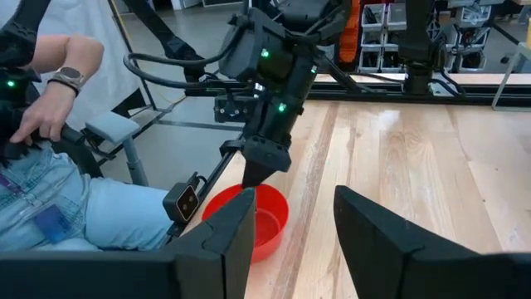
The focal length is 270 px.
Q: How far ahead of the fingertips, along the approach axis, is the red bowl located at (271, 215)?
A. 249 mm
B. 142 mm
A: A
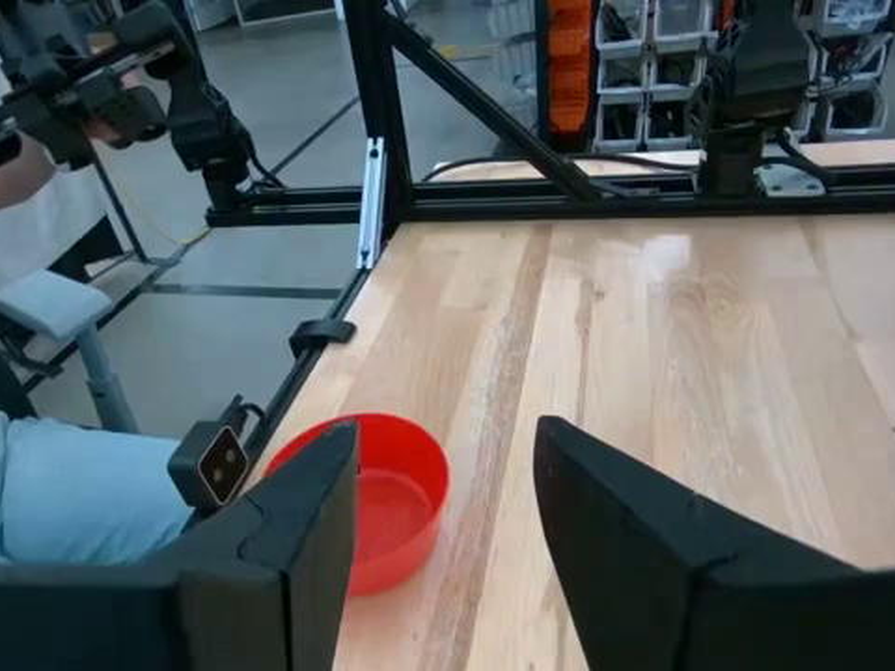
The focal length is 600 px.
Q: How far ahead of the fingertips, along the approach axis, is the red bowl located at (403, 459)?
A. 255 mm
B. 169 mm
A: A
